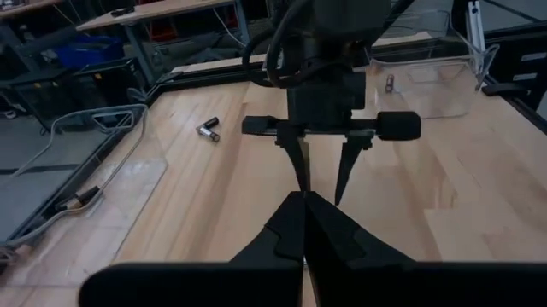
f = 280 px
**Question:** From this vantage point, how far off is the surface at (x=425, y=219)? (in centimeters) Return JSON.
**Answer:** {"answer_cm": 31.4}

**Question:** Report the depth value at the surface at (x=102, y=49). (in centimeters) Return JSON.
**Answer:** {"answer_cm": 292.3}

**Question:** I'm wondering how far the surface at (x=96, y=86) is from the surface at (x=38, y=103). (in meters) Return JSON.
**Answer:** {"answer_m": 0.723}

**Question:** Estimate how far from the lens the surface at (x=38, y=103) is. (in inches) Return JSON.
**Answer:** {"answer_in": 101.4}

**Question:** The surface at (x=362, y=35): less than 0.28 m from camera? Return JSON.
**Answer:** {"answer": true}

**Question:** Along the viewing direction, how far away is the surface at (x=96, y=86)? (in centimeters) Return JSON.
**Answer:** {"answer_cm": 236.9}

